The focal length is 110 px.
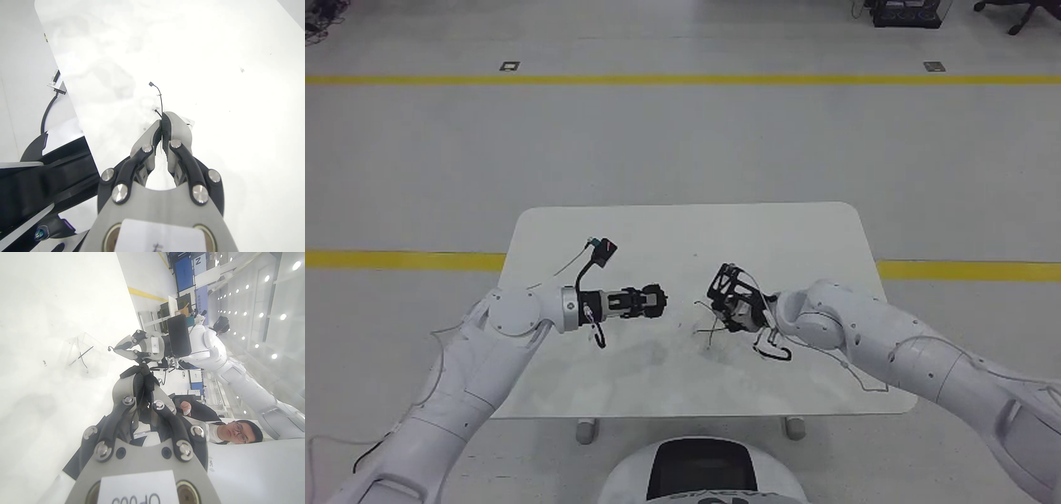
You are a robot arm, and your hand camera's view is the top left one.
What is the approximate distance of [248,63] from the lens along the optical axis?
10.20 inches

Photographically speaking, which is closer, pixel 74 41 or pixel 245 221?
pixel 245 221

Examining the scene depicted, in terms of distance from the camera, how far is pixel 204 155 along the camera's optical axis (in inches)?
9.36

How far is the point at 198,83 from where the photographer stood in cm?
26.2

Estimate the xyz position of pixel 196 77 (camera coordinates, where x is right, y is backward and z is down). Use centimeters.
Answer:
(8.8, -26.4, -10.1)

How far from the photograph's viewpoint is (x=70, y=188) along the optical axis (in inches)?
20.52

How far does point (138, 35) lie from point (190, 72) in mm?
179

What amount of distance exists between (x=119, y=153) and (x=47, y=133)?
66.8cm

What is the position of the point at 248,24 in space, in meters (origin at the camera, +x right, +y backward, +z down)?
(0.222, -0.271, -0.239)

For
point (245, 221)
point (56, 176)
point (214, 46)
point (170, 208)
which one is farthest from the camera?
point (56, 176)

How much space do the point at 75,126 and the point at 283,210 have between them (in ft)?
2.746

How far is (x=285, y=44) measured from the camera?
10.16 inches

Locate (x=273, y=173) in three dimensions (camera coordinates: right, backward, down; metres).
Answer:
(0.234, -0.222, 0.117)

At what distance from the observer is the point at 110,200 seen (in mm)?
56

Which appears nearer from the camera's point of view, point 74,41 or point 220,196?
point 220,196

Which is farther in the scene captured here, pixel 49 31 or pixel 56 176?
pixel 56 176

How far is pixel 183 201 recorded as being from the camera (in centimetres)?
5.6

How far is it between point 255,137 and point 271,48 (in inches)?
8.83

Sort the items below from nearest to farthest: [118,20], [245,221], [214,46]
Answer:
[245,221]
[214,46]
[118,20]

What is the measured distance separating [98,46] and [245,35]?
389 millimetres

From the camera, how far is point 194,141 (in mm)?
244

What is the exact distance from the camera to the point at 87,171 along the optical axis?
1.882 feet

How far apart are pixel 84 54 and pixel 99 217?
0.380 m
